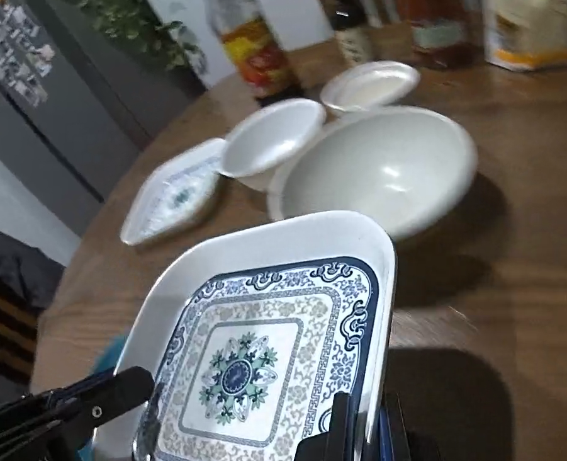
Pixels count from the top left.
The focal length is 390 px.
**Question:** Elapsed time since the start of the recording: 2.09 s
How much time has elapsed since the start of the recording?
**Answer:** The elapsed time since the start of the recording is 2.09 seconds.

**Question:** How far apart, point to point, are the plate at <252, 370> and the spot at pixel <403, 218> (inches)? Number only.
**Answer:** 6.8

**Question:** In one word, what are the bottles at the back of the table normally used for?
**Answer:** Storage

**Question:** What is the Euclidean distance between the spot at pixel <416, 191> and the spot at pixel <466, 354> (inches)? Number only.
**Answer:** 5.3

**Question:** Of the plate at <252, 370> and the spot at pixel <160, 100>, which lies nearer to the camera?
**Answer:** plate at <252, 370>

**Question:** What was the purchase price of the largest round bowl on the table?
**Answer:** Cannot be determined from the photo

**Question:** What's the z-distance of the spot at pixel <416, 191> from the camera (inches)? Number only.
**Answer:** 11.2

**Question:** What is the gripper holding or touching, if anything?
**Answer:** A patterned rectangular plate

